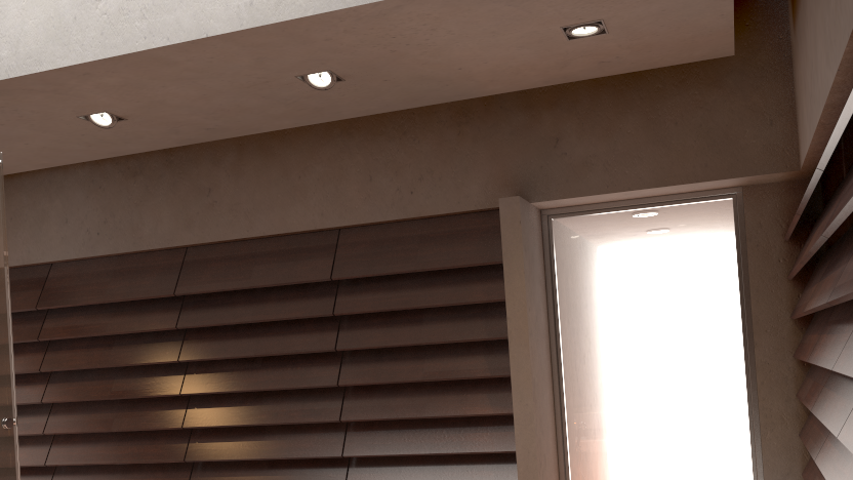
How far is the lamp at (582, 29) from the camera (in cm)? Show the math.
Endpoints: (564, 34), (605, 26)
Real size ≈ 16.2 cm
Size in the image = √((605 - 564)² + (34 - 26)²) = 42 px
Focal length ≈ 910 px
Distance = focal length · real size / size in the image = 910 · 16.2 / 42 = 351.0 cm
